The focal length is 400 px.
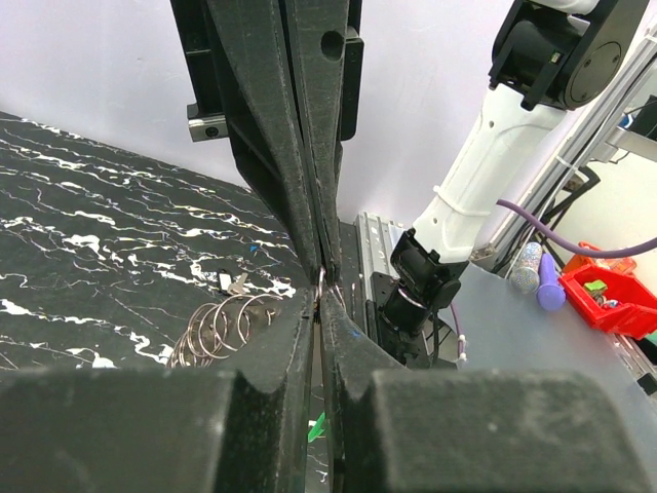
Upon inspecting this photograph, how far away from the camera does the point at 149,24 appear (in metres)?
0.621

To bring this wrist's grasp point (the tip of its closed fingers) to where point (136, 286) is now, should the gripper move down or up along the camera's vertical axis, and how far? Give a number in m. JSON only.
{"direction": "down", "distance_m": 0.025}

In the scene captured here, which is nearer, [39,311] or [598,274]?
[39,311]

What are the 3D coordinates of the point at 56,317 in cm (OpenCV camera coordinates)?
(-26.9, 6.9, 40.6)

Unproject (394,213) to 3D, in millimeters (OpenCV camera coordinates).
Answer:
(150, -75, 819)

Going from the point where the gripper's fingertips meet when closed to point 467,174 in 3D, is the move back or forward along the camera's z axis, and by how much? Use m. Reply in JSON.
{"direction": "forward", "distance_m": 0.274}

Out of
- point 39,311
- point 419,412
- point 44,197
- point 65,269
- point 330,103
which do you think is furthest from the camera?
point 44,197

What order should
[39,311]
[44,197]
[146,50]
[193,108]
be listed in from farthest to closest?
[146,50] > [44,197] > [39,311] > [193,108]

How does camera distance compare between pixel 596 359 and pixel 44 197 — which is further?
pixel 596 359

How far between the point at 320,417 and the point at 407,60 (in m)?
0.548

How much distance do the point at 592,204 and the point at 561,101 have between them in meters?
2.419

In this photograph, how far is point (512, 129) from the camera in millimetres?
381

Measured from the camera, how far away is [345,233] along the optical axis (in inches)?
29.84

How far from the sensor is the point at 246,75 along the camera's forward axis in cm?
13.0

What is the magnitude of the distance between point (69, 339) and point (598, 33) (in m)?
0.539

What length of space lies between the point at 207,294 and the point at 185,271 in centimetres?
4.7

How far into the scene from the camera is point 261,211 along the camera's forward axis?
69.8 cm

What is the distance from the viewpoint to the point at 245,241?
61.6cm

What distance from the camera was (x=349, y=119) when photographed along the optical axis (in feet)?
0.633

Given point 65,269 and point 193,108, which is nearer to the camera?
point 193,108

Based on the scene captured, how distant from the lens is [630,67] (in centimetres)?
62.5

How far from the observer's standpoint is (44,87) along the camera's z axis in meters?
0.682

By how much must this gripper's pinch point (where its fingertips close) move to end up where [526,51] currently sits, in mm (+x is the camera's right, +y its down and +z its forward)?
(184, -194, 204)

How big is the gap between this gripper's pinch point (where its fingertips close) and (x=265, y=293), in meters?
0.400

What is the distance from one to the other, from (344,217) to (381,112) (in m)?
0.221

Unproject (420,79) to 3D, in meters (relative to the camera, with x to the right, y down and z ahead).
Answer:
(0.165, -0.281, 0.662)

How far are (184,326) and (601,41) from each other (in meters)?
0.476
